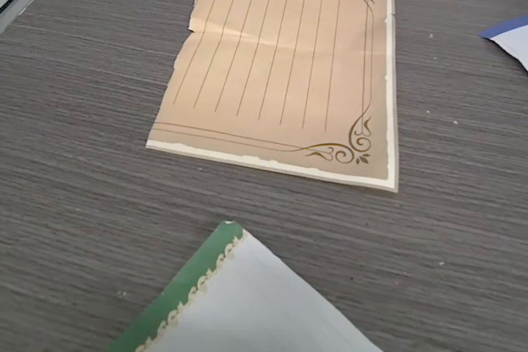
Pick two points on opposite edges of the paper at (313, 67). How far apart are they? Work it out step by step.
Real span ≈ 12.8 cm
Edge pixels: (183, 44), (393, 81)
Span in pixels = √((393 − 183)² + (81 − 44)²) = 213 px
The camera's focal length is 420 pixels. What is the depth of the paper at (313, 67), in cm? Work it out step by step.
Depth = focal length × real span ÷ span in pixels = 420 × 12.8 ÷ 213 = 25.2 cm
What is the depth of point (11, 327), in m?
0.156
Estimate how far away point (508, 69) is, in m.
0.254
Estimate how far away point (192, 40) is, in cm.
26.5
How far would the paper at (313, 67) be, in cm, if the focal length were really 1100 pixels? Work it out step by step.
Depth = focal length × real span ÷ span in pixels = 1100 × 12.8 ÷ 213 = 66.1 cm
